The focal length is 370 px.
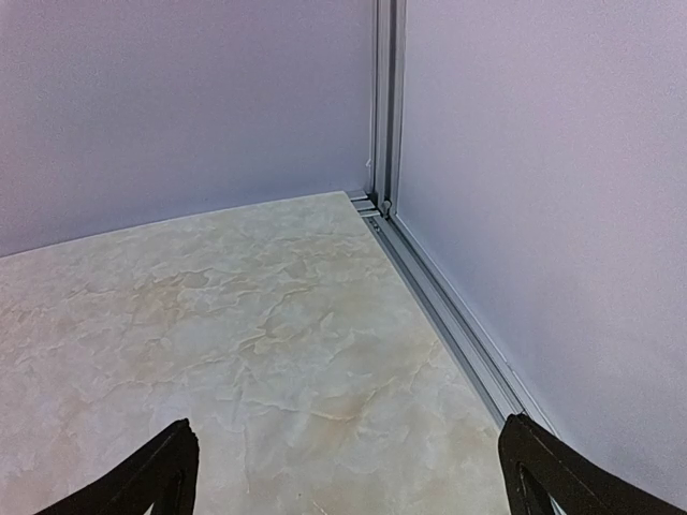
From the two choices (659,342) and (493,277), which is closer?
(659,342)

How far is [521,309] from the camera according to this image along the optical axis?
0.26 m

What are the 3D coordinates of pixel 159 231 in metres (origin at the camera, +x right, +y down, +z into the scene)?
(-0.220, -0.029, 0.397)

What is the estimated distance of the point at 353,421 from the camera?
21.3 centimetres

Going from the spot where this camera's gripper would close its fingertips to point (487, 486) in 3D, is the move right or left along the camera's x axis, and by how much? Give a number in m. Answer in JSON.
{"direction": "right", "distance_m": 0.081}

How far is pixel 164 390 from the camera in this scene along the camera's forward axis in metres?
0.23

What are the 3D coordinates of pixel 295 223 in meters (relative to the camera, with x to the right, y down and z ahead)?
(-0.055, -0.036, 0.403)

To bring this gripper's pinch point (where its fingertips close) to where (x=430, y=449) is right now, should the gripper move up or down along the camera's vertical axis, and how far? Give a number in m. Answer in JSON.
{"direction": "down", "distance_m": 0.063}

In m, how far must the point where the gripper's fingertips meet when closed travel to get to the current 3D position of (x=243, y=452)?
0.13

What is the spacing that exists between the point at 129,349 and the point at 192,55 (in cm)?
31.2

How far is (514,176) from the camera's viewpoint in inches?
9.76

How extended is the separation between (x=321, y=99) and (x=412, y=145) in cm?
12.4

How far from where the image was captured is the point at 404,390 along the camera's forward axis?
9.11 inches

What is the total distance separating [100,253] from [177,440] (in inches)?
14.57

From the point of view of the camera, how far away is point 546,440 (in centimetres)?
7.2

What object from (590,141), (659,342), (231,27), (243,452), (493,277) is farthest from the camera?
(231,27)

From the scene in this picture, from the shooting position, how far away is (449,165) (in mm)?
343

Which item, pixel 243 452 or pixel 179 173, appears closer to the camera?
pixel 243 452

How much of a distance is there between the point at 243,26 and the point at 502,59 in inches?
10.98

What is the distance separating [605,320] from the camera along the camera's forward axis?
0.18 m

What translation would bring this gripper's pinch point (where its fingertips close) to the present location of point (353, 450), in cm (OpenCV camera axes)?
(0.4, 6.2, 10.3)

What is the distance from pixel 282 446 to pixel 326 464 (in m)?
0.03

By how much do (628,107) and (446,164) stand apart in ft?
0.70

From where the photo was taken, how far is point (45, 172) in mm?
349

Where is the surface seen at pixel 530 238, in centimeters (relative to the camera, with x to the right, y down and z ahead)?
(13.4, -1.2, 24.1)

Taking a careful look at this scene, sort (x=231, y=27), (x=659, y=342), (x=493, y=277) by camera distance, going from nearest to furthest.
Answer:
(x=659, y=342), (x=493, y=277), (x=231, y=27)

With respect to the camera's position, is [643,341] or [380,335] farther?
[380,335]
